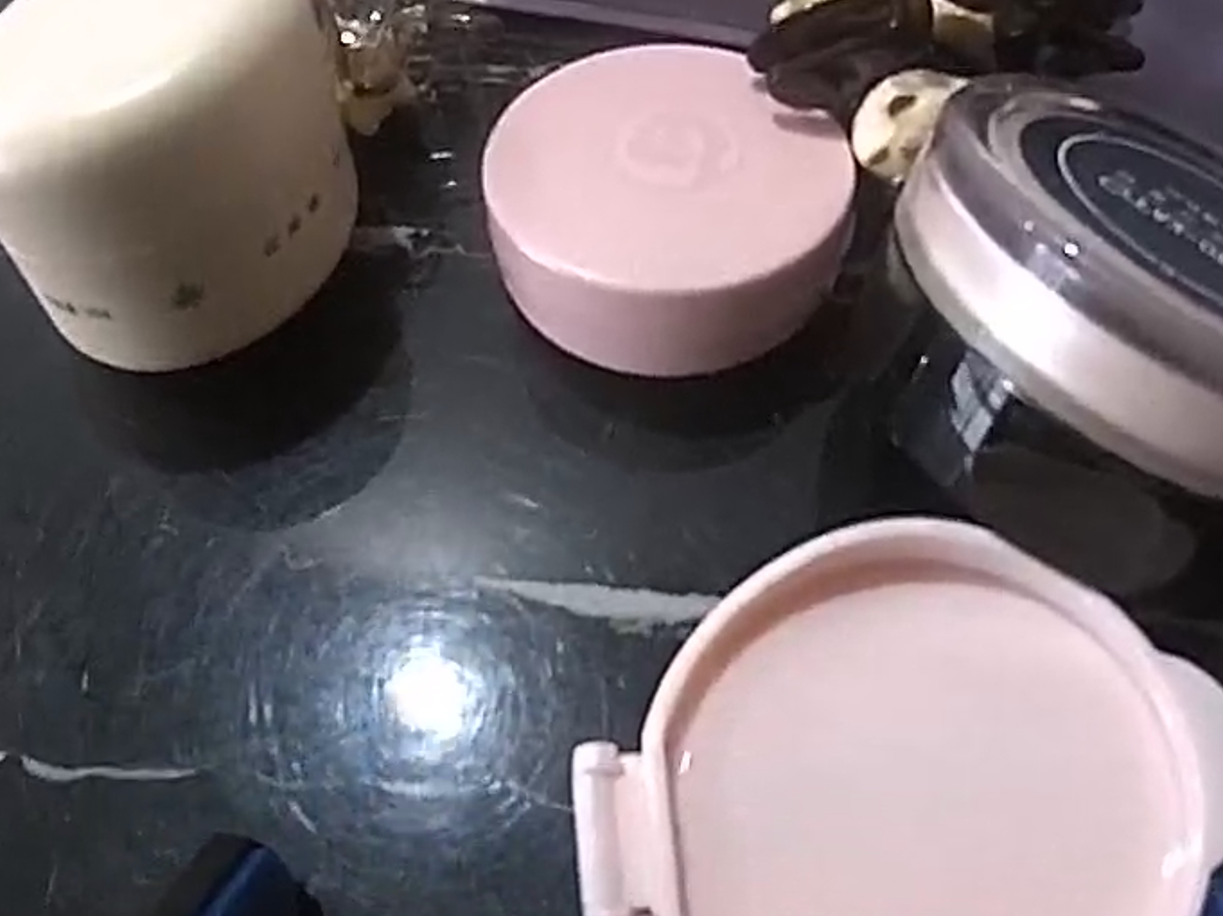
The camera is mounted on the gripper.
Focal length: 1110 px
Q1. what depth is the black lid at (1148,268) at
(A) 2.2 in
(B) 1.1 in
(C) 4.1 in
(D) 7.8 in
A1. (C) 4.1 in

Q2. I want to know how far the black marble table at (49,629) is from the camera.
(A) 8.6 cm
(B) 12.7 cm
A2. (B) 12.7 cm

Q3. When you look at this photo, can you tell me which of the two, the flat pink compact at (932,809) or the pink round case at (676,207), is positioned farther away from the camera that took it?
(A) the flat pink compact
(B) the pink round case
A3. (B) the pink round case

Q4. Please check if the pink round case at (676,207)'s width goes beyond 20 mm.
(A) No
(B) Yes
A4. (B) Yes

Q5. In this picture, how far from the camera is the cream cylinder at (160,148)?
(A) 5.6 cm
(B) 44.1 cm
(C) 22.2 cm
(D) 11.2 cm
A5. (D) 11.2 cm

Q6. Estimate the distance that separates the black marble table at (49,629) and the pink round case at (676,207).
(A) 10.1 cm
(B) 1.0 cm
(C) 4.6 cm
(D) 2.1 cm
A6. (A) 10.1 cm

